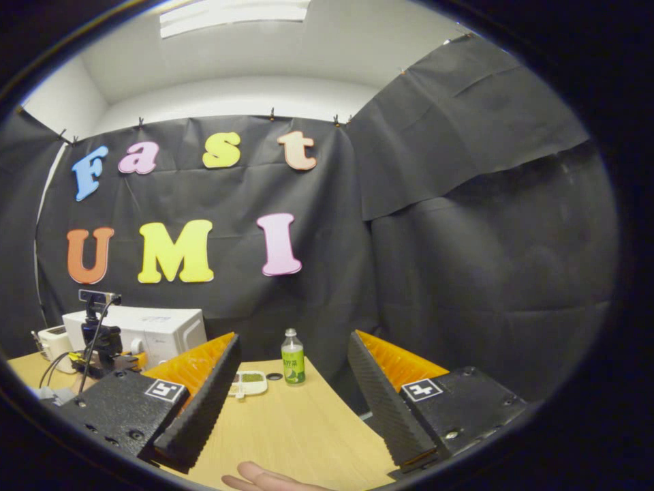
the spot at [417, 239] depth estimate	30.2 in
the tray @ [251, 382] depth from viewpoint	19.9 in
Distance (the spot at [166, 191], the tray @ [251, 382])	39.7 in
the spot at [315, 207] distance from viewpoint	40.3 in
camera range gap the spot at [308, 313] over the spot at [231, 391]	19.3 in
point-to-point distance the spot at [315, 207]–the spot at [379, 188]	12.5 in
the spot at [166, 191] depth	32.1 in
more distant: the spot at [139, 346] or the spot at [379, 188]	the spot at [379, 188]
